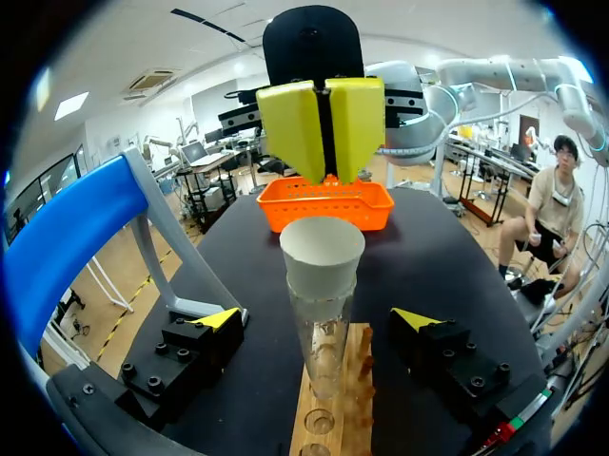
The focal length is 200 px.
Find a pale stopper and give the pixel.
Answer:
[323,249]

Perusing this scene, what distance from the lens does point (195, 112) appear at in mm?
4364

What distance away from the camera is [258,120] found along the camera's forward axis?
4.50 inches

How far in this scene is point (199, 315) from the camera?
26.9 cm

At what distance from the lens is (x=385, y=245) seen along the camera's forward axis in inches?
15.59

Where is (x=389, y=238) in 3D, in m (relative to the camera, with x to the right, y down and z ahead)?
(0.162, 0.002, 0.413)

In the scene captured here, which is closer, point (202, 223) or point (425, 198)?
point (425, 198)

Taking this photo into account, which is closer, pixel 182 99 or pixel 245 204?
pixel 245 204

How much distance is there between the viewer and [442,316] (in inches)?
9.51

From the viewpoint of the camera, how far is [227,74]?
3.386 metres

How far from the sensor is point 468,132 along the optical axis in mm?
2910

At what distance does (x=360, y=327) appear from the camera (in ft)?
0.784

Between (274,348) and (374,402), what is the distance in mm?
146

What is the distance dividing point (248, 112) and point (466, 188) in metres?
3.601

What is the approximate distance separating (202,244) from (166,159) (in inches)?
132.38

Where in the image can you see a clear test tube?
[319,336]

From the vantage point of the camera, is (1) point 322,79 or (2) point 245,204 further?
(2) point 245,204

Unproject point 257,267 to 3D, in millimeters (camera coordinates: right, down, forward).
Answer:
(-108, 57, 374)

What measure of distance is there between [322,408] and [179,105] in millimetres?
6639
